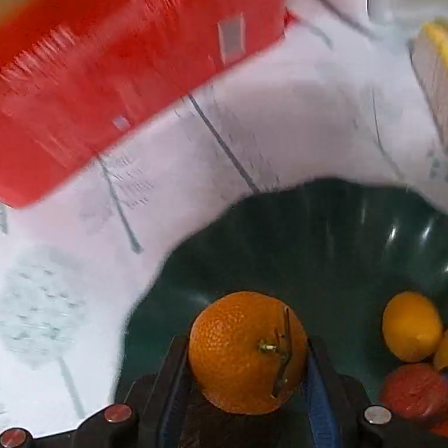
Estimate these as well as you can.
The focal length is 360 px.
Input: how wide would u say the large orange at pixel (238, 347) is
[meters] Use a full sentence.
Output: The real width of the large orange at pixel (238, 347) is roughly 0.037m.
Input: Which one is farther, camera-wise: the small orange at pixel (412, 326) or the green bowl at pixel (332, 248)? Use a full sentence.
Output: Looking at the small orange at pixel (412, 326) and the green bowl at pixel (332, 248), the one further back is the green bowl.
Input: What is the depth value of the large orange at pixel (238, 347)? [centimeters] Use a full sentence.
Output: The range from the camera to the large orange at pixel (238, 347) is 10.1cm.
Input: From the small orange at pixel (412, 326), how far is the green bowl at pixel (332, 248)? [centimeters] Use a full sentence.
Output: As the crow flies, the small orange at pixel (412, 326) to the green bowl at pixel (332, 248) is 6.4cm.
